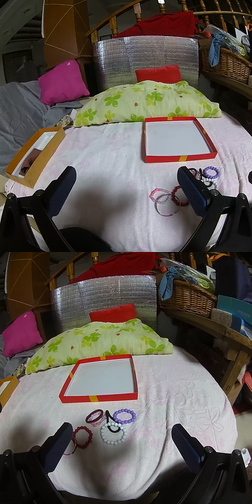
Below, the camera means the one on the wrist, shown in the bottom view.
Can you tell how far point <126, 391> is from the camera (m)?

0.397

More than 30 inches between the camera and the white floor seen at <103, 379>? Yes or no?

No.

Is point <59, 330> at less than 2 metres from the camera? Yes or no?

Yes.

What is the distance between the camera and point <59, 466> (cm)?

19.9

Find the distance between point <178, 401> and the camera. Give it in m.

0.357

